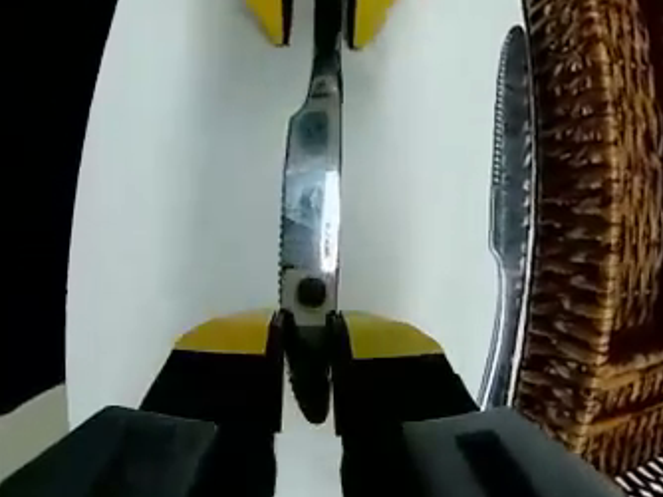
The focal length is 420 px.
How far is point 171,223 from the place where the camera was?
6.62 inches

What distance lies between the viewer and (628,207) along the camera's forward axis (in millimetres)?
172

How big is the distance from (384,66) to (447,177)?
0.055m

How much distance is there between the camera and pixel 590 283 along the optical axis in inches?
5.32

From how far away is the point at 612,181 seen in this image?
0.123 meters

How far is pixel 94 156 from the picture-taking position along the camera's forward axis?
0.165 meters

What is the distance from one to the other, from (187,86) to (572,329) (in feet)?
0.620

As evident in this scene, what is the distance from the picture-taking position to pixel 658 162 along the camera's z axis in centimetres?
17.0

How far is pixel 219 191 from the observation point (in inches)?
6.62

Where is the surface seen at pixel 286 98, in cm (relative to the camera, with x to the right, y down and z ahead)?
(-1.9, -6.2, 16.7)

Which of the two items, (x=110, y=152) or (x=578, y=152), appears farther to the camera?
(x=110, y=152)

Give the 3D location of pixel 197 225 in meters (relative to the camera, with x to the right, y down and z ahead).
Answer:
(-0.055, -0.008, 0.169)

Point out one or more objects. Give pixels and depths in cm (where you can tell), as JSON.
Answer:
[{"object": "utensil", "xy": [310, 187]}, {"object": "table knife", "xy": [509, 207], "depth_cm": 17.4}]

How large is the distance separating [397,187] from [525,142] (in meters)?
0.064

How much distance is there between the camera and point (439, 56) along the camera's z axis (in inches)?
6.64

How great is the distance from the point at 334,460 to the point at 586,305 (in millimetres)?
123
